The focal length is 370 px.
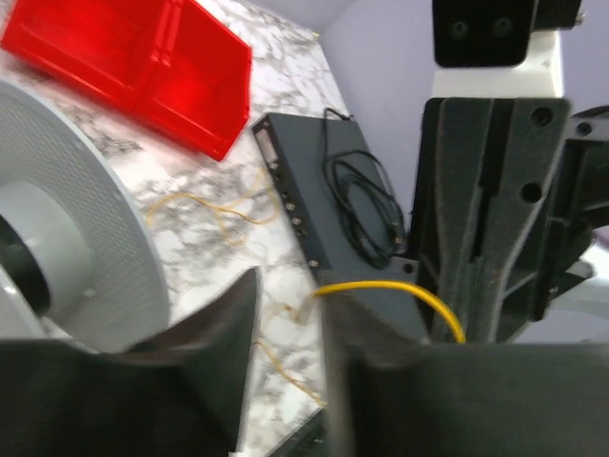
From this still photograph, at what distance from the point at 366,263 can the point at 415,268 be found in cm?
41.6

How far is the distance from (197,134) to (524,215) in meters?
0.397

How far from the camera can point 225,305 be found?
4.00 inches

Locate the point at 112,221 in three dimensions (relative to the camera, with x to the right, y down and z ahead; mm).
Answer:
(-103, -6, 196)

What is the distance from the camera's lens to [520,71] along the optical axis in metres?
0.170

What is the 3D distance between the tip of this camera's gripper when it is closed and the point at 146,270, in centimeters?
9.7

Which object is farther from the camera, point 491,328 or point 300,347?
point 300,347

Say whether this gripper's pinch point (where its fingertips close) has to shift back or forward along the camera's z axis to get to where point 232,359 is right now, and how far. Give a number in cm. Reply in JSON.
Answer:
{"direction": "back", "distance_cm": 6.6}

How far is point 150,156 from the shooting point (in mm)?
439

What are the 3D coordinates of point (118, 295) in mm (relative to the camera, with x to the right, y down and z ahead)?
(-117, 39, 229)

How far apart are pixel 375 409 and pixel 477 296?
94mm

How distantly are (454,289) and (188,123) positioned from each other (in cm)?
39.3

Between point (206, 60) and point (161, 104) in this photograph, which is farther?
point (206, 60)

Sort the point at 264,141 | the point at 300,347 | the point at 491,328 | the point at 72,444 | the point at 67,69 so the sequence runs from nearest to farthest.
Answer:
1. the point at 72,444
2. the point at 491,328
3. the point at 67,69
4. the point at 300,347
5. the point at 264,141

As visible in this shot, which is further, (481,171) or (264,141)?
(264,141)

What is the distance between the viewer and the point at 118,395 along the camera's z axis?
1.52 inches

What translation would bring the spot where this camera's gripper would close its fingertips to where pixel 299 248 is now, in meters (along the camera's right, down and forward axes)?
(-0.006, 0.006, 0.428)

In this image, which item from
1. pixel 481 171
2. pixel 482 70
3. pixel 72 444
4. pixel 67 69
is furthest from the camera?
pixel 67 69

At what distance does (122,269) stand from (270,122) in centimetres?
40.4

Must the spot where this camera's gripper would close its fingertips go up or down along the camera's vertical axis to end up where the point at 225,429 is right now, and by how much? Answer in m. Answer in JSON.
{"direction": "down", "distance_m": 0.022}

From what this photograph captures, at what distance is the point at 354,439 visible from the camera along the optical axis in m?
0.064

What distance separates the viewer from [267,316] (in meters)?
0.484

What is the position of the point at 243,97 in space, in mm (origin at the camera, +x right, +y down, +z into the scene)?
(-83, -176, 483)

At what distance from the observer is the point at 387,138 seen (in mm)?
879

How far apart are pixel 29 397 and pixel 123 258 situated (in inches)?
7.62

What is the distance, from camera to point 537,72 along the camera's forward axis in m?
0.166

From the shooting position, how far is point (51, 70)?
14.09 inches
